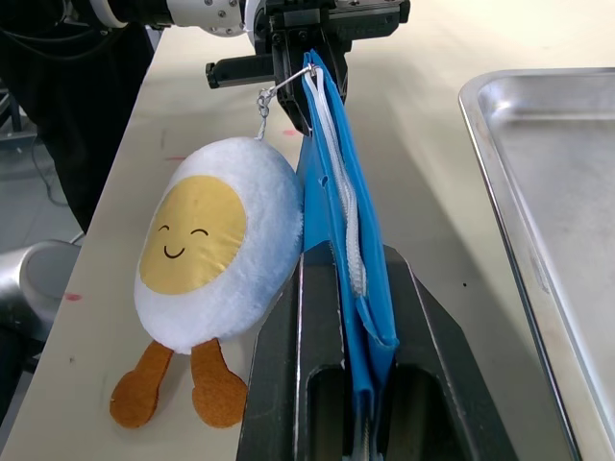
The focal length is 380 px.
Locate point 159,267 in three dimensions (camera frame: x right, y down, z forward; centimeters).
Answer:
(-5.7, 1.6, 14.4)

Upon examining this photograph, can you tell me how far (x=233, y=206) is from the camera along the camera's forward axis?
0.486ft

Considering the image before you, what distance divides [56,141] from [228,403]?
2.840ft

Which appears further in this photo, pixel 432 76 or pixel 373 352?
pixel 432 76

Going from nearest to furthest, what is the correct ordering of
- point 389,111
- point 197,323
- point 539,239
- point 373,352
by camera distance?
point 373,352, point 197,323, point 539,239, point 389,111

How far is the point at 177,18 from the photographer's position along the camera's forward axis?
29.6 cm

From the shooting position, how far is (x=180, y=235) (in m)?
0.146

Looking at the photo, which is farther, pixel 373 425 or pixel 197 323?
pixel 197 323

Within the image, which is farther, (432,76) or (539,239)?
(432,76)

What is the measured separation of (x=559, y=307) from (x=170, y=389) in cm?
15.7

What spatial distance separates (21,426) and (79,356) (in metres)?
0.029

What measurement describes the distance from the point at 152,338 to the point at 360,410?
0.406 feet

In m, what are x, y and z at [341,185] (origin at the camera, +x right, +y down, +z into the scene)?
(0.008, -0.010, 0.088)

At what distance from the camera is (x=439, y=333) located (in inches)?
2.50

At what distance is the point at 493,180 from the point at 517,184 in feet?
0.042

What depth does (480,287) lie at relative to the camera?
0.538 feet

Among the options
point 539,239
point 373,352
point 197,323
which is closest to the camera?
point 373,352

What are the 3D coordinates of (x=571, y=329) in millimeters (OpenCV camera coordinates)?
(103, 40, 145)

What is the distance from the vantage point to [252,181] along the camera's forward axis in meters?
0.155

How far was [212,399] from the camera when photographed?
135mm

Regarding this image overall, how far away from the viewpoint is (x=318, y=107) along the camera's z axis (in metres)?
0.125

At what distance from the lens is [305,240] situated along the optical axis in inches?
5.91

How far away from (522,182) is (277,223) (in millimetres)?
144
